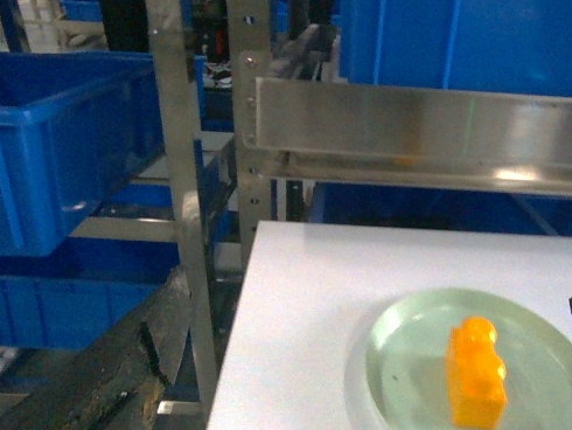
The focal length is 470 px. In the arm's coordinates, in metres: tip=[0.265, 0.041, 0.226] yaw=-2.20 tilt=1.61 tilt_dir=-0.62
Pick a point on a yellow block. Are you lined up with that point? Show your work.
Yellow block: pixel (475, 373)
Going straight down, the gripper lands: below the image
Offset right in the image ≈ 0.096 m
Offset up in the image ≈ 0.145 m
Image right, in the arm's axes = (cos(yaw), sin(yaw)) = (cos(-2.20), sin(-2.20)) = (-0.589, -0.808)
Image up, in the arm's axes = (-sin(yaw), cos(yaw)) = (0.808, -0.589)
Move = offset right × image right + offset up × image up = 0.096 × (-0.589, -0.808) + 0.145 × (0.808, -0.589) = (0.061, -0.163) m
New position = tip + move = (0.265, 0.041) + (0.061, -0.163) = (0.326, -0.122) m
Distance to move = √(0.061² + (-0.163)²) = 0.174 m
Lined up (within 0.02 m)? 0.174 ≥ 0.02, so no
